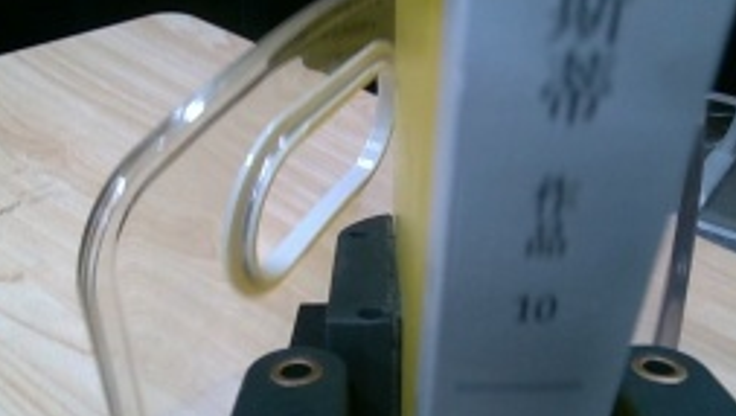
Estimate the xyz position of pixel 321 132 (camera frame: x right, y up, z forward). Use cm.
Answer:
(-2.8, 4.5, 38.4)

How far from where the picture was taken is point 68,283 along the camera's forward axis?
0.266m

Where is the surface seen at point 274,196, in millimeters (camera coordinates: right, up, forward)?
(-47, 6, 328)

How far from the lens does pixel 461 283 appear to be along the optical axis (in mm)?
51

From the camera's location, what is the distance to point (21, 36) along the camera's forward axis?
116.0 cm

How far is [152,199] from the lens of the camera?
317mm

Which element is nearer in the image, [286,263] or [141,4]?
[286,263]

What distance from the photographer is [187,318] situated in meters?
0.257

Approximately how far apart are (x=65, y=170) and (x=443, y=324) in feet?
1.060

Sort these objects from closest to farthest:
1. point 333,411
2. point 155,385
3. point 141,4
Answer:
point 333,411, point 155,385, point 141,4

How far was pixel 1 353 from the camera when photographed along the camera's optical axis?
23.5 centimetres

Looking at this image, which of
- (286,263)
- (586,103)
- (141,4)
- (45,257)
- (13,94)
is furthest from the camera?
(141,4)

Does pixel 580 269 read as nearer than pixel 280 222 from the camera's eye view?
Yes

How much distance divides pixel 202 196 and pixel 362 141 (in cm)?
10.4

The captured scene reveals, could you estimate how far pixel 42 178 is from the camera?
0.323 metres

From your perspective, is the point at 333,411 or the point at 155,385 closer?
the point at 333,411

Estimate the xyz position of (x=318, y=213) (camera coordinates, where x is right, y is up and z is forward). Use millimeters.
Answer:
(-13, -2, 164)

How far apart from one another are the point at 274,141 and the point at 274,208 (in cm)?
19.2

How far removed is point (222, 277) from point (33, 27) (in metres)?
1.106

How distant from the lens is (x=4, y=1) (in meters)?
1.116

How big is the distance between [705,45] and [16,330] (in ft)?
0.866

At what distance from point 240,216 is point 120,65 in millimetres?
345

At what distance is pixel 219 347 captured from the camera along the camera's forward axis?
0.245 metres
